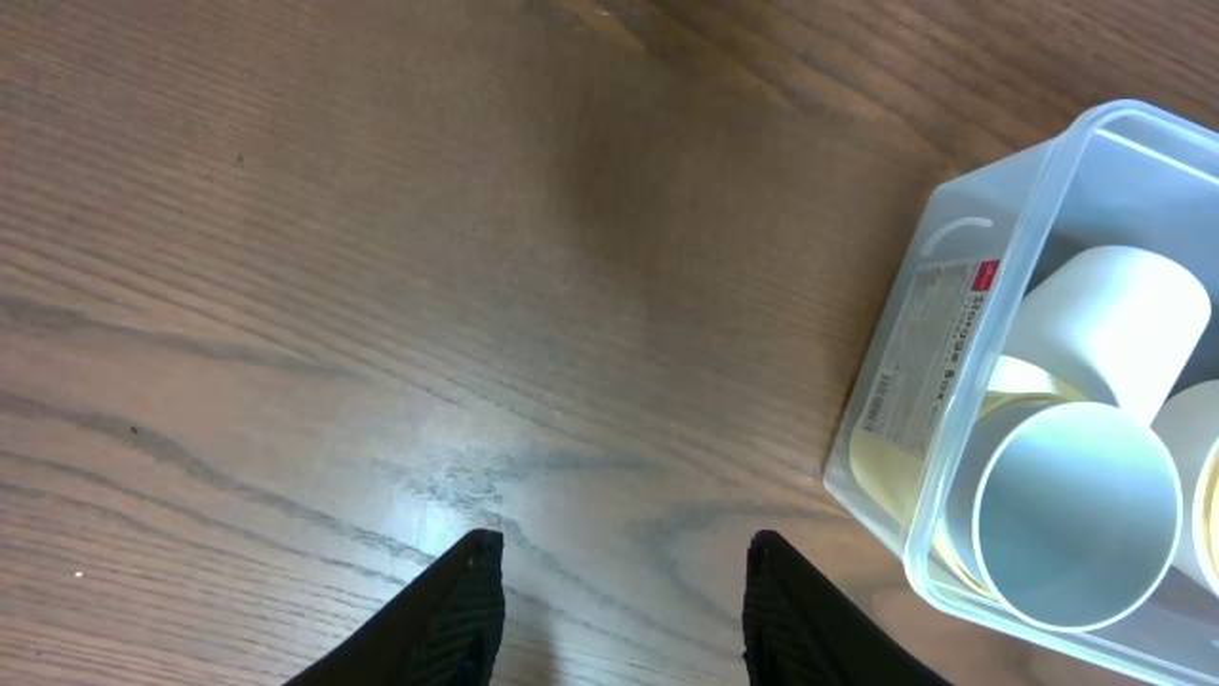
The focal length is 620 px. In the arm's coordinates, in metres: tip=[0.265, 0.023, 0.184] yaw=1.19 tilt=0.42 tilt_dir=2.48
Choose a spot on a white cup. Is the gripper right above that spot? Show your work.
White cup: pixel (1111, 321)
Where the gripper would land: (557, 397)
Error right in the picture ≈ 0.209 m
Error up in the picture ≈ 0.040 m
Picture right, in the arm's axes = (cos(yaw), sin(yaw)) = (cos(1.19), sin(1.19)) = (0.372, 0.928)
Picture up, in the arm's axes = (-sin(yaw), cos(yaw)) = (-0.928, 0.372)
Move = error right * picture right + error up * picture up = 0.209 * (0.372, 0.928) + 0.040 * (-0.928, 0.372) = (0.041, 0.209) m
New position = tip + move = (0.265, 0.023) + (0.041, 0.209) = (0.306, 0.232) m
Distance to move = sqrt(0.041^2 + 0.209^2) = 0.213 m
Lined up (within 0.02 m)? 0.213 >= 0.02, so no
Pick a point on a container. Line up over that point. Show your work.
Container: pixel (1115, 183)
Where the gripper would land: (557, 397)
Error right in the picture ≈ 0.206 m
Error up in the picture ≈ 0.092 m
Picture right, in the arm's axes = (cos(yaw), sin(yaw)) = (cos(1.19), sin(1.19)) = (0.372, 0.928)
Picture up, in the arm's axes = (-sin(yaw), cos(yaw)) = (-0.928, 0.372)
Move = error right * picture right + error up * picture up = 0.206 * (0.372, 0.928) + 0.092 * (-0.928, 0.372) = (-0.009, 0.225) m
New position = tip + move = (0.265, 0.023) + (-0.009, 0.225) = (0.256, 0.248) m
Distance to move = sqrt((-0.009)^2 + 0.225^2) = 0.225 m
Lined up already (within 0.02 m)? 0.225 >= 0.02, so no
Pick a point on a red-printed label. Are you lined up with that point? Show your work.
Red-printed label: pixel (987, 267)
Where the gripper would land: (557, 397)
Error right in the picture ≈ 0.146 m
Error up in the picture ≈ 0.057 m
Picture right, in the arm's axes = (cos(yaw), sin(yaw)) = (cos(1.19), sin(1.19)) = (0.372, 0.928)
Picture up, in the arm's axes = (-sin(yaw), cos(yaw)) = (-0.928, 0.372)
Move = error right * picture right + error up * picture up = 0.146 * (0.372, 0.928) + 0.057 * (-0.928, 0.372) = (0.001, 0.157) m
New position = tip + move = (0.265, 0.023) + (0.001, 0.157) = (0.266, 0.180) m
Distance to move = sqrt(0.001^2 + 0.157^2) = 0.157 m
Lined up (within 0.02 m)? 0.157 >= 0.02, so no
